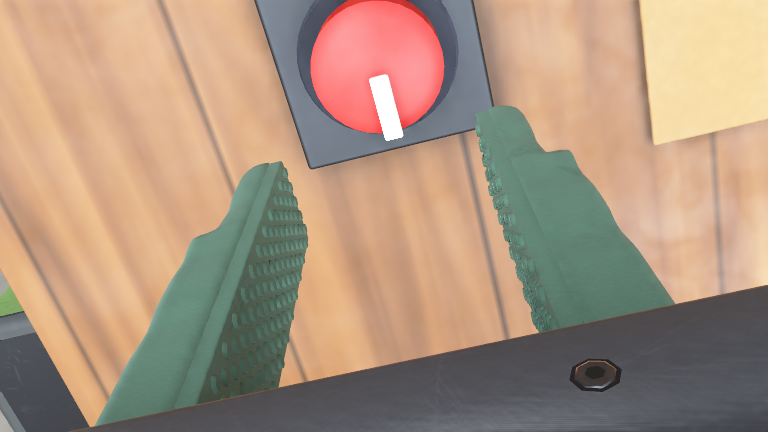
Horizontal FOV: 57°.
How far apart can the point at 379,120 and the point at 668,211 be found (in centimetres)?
17.0

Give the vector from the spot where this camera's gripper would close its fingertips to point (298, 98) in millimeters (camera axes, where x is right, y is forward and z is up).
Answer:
(-41, 144, 45)

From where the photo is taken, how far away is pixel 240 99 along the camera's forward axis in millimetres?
343

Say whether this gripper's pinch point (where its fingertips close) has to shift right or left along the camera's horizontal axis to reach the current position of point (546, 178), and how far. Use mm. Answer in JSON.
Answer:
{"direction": "right", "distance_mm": 29}

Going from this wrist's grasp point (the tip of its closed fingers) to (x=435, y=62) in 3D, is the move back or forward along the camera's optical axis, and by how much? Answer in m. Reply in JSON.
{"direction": "forward", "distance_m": 0.107}

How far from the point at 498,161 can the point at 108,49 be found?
0.251 m

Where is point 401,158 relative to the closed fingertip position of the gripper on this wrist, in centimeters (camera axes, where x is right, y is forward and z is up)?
(0.8, 17.1, 1.9)

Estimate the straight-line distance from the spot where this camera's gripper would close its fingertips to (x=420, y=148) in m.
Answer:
0.172

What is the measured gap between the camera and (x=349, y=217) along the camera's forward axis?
0.371m

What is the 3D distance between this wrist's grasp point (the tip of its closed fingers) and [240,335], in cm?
7.5

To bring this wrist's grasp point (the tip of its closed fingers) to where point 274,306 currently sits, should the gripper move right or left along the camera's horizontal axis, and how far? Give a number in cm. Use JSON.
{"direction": "left", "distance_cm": 2.3}

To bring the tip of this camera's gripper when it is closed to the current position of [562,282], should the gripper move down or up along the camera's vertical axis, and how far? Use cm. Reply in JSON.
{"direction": "down", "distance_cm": 2.0}

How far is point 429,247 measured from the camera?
1.243 ft

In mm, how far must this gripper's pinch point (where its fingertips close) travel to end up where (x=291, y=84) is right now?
157

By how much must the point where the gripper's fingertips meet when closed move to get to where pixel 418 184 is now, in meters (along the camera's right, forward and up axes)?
(0.017, 0.178, 0.006)

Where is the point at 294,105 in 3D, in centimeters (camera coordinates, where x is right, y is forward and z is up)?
(-4.2, 33.1, 5.2)

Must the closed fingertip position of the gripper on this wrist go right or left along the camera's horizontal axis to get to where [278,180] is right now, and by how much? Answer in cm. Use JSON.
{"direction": "left", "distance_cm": 2.7}

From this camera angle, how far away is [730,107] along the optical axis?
0.340 m

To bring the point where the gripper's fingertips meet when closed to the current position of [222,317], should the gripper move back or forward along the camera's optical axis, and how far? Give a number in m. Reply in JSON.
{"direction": "back", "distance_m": 0.068}

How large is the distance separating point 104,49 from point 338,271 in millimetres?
161
